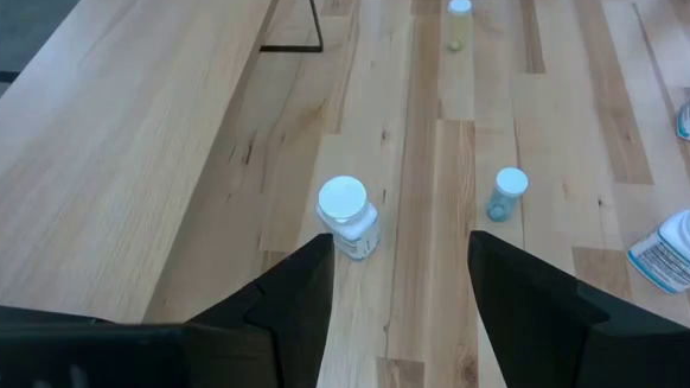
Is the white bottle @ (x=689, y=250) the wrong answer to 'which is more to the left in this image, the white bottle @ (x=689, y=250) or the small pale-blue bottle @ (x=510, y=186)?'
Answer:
yes
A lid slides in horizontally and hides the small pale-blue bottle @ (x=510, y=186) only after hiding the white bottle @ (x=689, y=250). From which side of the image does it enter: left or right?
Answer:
right
